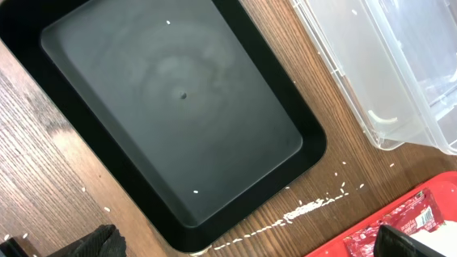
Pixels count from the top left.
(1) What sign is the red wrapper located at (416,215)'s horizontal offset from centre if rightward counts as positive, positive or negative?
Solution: Positive.
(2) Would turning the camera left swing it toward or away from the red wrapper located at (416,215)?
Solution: Away from.
